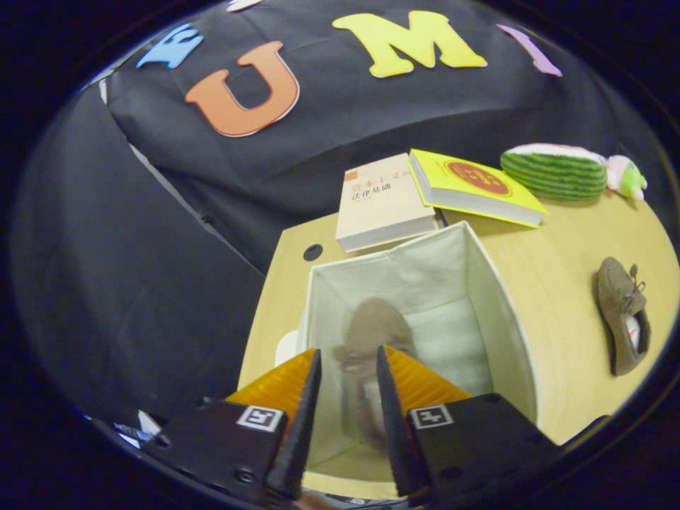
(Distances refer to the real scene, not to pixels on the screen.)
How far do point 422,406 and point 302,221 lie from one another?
0.73 m

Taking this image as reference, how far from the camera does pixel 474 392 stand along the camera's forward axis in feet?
0.64

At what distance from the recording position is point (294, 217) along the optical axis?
741mm

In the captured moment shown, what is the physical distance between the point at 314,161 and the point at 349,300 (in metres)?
0.48

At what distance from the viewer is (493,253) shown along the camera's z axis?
0.35 metres

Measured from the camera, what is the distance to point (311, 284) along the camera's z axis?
9.82 inches

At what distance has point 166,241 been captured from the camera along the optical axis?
0.61 meters

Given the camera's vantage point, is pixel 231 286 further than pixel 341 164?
Yes

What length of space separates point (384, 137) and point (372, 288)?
476 millimetres

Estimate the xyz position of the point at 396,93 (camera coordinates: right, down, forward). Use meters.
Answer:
(0.138, -0.474, 0.420)

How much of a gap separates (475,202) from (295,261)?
0.47 m

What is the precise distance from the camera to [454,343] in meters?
0.26

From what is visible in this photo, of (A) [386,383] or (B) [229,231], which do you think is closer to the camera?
(A) [386,383]

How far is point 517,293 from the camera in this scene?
0.28m

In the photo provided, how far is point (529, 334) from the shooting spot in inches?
8.63

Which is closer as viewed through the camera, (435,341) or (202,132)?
(435,341)

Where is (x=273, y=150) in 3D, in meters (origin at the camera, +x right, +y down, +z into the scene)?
(-0.192, -0.341, 0.566)
